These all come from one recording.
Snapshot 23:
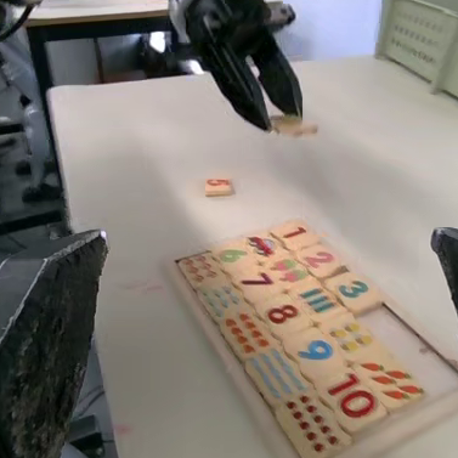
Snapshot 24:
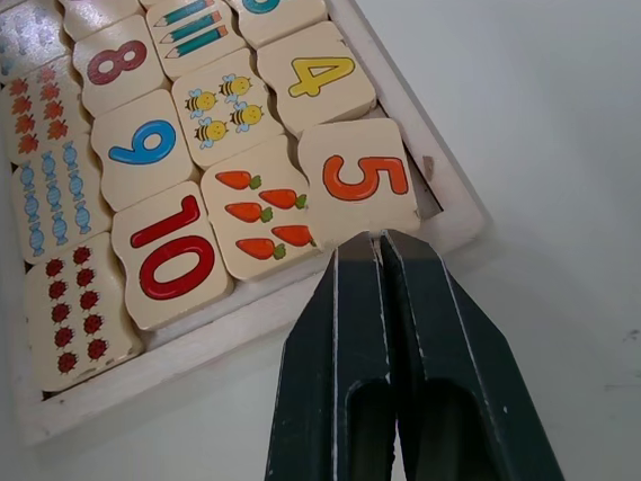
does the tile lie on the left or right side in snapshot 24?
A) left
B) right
A) left
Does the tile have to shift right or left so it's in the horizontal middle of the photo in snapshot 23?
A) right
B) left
B) left
